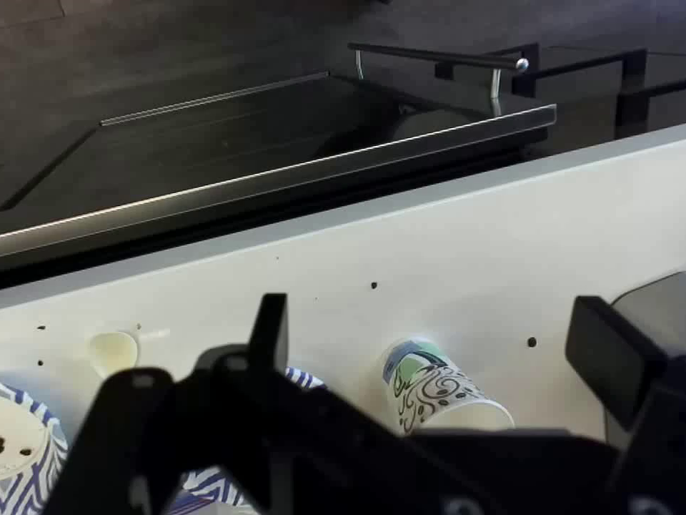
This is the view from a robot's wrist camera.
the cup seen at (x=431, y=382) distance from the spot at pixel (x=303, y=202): 8 inches
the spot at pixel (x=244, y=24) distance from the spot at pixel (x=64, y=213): 45 inches
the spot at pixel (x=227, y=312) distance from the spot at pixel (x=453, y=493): 15 inches
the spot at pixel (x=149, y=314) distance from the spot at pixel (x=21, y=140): 50 inches
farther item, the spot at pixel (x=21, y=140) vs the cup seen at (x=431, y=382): the spot at pixel (x=21, y=140)
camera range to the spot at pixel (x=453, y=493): 3 inches
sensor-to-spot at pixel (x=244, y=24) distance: 56 inches
